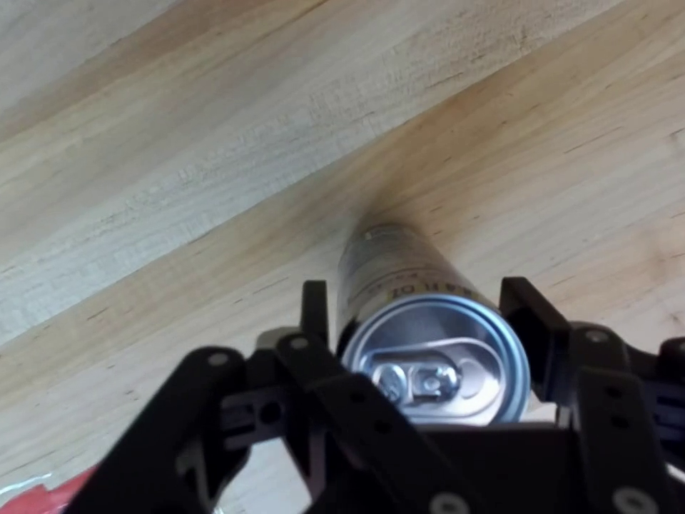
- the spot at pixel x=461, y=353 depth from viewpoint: 14 centimeters.
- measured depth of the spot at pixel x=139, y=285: 25 centimeters.
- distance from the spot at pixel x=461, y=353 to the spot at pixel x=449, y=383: 1 centimeter.
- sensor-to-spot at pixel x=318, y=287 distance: 16 centimeters.
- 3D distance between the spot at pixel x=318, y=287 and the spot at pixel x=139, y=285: 13 centimeters.
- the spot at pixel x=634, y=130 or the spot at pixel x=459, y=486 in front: The spot at pixel x=459, y=486.
